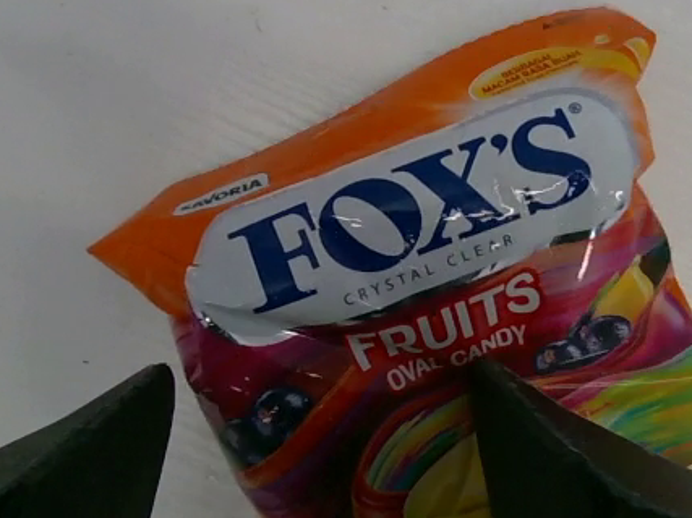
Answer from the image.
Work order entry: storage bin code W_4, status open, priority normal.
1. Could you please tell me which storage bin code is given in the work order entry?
Bin code W_4
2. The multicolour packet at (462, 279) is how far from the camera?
Around 5.0 in.
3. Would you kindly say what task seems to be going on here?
The gripper seems to be positioned to pick up or handle the item in front of it.
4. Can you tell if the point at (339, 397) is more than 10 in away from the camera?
No.
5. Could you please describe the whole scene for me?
A colourful bag of Fox's Crystal Clear Fruits Oval Candy lies at an angle on a plain, pale surface. The packet is orange along the top, with a white logo panel and pictures of fruit below. Two dark gripper fingers reach in from the bottom of the view.
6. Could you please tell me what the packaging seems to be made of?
It seems to be made of thin, glossy plastic film.
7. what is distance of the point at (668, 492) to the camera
Around 2.9 in.
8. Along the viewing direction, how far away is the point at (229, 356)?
Around 5.2 in.
